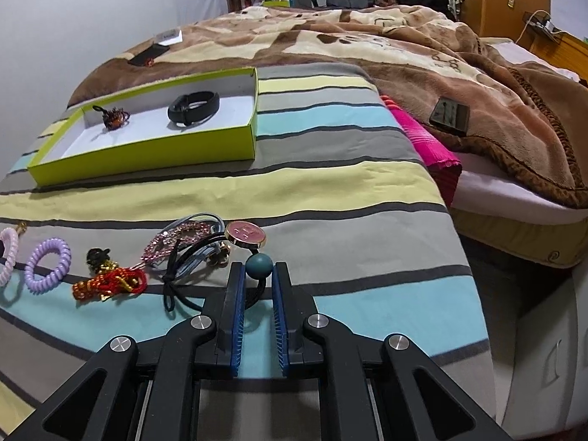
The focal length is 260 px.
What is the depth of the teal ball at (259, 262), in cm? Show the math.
Real span ≈ 1.3 cm
Endpoints: (259, 252), (259, 280)
Apparent span = 280 - 252 = 28 px
Distance = focal length × real span / apparent span = 260 × 1.3 / 28 = 12.1 cm
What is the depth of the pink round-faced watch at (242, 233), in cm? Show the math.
Real span ≈ 2.0 cm
Endpoints: (226, 229), (265, 239)
Apparent span = √((265 - 226)² + (239 - 229)²) = 40 px
Distance = focal length × real span / apparent span = 260 × 2.0 / 40 = 13.0 cm
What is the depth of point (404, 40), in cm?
70.6
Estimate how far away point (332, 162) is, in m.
0.20
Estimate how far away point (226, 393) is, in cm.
10.0
